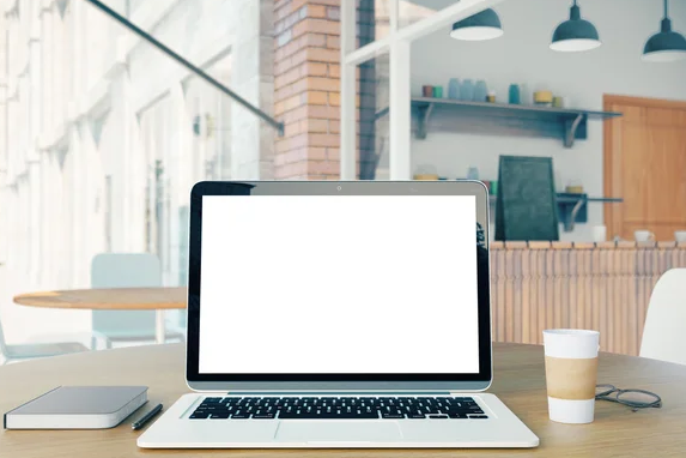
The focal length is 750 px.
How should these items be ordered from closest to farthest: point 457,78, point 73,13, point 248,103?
1. point 248,103
2. point 457,78
3. point 73,13

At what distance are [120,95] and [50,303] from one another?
3.71 metres

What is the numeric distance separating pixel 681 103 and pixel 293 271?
21.3 ft

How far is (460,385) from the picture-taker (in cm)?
98

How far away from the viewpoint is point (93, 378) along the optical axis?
3.87 feet

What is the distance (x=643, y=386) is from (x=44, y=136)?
7.10 metres

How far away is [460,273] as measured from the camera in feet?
3.34

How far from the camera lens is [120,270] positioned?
3859mm

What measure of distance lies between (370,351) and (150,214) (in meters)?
5.02

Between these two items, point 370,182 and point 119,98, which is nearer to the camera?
point 370,182

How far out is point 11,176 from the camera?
23.1 feet

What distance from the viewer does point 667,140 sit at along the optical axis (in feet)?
21.8

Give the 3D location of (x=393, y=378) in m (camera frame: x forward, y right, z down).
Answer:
(0.98, 0.07, 0.19)

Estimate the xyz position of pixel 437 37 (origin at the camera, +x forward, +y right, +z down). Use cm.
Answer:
(567, 71, -144)

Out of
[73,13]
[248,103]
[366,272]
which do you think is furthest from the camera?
[73,13]

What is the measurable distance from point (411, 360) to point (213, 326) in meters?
0.27

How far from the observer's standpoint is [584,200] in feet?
19.4

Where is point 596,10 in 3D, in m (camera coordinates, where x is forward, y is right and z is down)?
(6.20, 2.09, -1.80)

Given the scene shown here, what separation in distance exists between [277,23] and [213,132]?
94 centimetres

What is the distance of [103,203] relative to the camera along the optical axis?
240 inches

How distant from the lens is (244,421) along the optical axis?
33.6 inches

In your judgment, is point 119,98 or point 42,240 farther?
point 42,240
